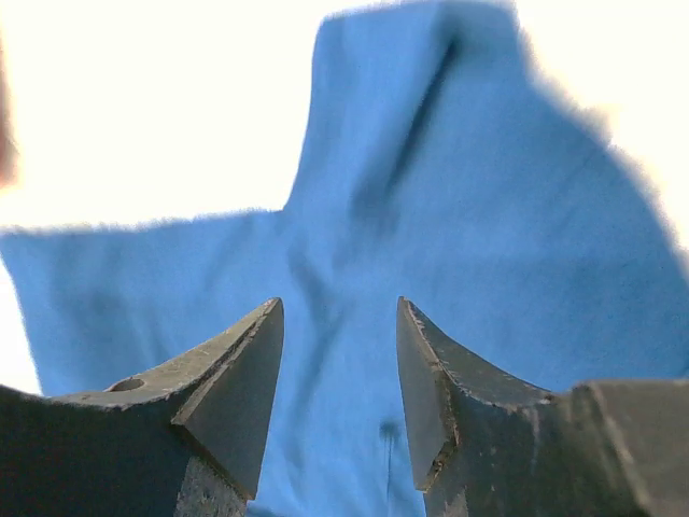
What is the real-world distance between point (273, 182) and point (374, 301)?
4.48 inches

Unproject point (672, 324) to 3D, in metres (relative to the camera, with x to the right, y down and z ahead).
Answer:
(0.172, 0.037, 0.225)

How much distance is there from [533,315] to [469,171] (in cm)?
9.4

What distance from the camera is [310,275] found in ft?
1.020

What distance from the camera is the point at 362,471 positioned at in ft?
1.041

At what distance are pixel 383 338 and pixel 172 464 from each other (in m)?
0.239

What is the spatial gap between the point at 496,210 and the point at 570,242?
44 millimetres

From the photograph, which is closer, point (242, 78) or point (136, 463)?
point (136, 463)

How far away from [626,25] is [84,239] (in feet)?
1.495

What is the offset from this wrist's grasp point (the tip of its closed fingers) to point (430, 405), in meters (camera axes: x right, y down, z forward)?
(0.020, 0.010, -0.068)

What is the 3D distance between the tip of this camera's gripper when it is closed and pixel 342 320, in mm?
159

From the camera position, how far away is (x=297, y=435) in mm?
337

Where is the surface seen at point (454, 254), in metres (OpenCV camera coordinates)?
(0.064, -0.001, 0.267)

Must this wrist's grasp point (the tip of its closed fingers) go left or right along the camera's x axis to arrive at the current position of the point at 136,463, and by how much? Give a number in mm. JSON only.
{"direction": "left", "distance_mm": 24}

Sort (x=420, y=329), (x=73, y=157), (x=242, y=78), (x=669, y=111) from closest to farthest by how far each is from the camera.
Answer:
(x=420, y=329), (x=669, y=111), (x=242, y=78), (x=73, y=157)

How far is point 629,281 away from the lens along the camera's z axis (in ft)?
0.755

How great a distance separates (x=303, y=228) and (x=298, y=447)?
6.86 inches

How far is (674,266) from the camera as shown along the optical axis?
0.221m

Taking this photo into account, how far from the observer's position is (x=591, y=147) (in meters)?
0.229

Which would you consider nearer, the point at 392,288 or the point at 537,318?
the point at 537,318

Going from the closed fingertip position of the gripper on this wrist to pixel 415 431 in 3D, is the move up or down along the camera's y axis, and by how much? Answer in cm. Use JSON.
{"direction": "down", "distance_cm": 2.4}

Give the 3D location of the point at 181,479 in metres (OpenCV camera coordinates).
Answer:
(-0.027, 0.035, 0.066)

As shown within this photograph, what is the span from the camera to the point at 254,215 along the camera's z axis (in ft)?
1.061

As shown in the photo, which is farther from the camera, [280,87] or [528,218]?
[280,87]

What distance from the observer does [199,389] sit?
7.5 centimetres

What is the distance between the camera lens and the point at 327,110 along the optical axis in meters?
0.287

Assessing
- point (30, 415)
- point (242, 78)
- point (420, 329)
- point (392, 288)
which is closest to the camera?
point (30, 415)
